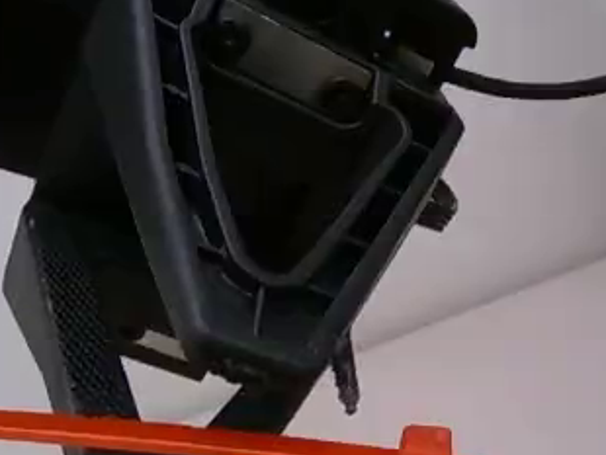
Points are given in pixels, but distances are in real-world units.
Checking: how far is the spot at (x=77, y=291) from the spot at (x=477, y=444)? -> As the crow flies, the spot at (x=77, y=291) to the spot at (x=477, y=444) is 599 mm.
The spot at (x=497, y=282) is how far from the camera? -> The camera sees the spot at (x=497, y=282) at a depth of 926 mm.
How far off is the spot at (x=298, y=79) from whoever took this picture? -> The spot at (x=298, y=79) appears at a camera distance of 141 mm.
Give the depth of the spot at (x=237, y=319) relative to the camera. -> The estimated depth of the spot at (x=237, y=319) from the camera is 90 mm.
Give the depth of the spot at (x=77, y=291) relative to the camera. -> The estimated depth of the spot at (x=77, y=291) from the camera is 127 mm.
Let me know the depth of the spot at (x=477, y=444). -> In this image, the depth of the spot at (x=477, y=444) is roughly 664 mm.
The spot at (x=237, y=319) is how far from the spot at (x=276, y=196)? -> The 3D distance between the spot at (x=276, y=196) and the spot at (x=237, y=319) comes to 61 mm.
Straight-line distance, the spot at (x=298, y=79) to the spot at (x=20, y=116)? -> The 3D distance between the spot at (x=298, y=79) and the spot at (x=20, y=116) comes to 69 mm.
